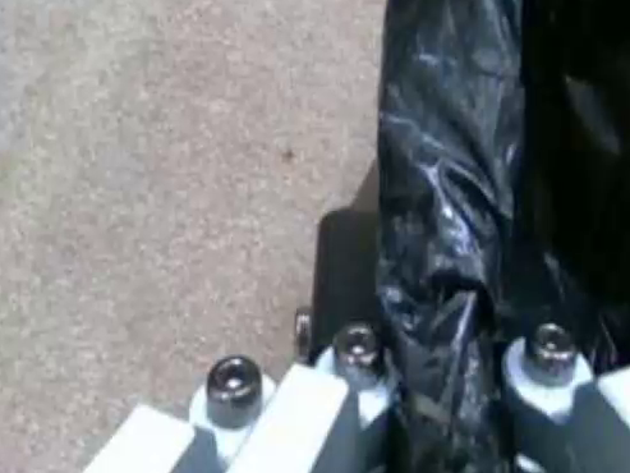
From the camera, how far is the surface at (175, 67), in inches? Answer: The camera is 14.9 inches from the surface at (175, 67).
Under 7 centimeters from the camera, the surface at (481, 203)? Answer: No
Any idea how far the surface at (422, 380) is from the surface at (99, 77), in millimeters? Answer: About 321 millimeters.
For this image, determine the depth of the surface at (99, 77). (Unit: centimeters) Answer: Approximately 37.3 centimeters.
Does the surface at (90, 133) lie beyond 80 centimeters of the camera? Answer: No
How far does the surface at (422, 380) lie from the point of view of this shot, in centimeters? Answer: It's about 9.9 centimeters away.
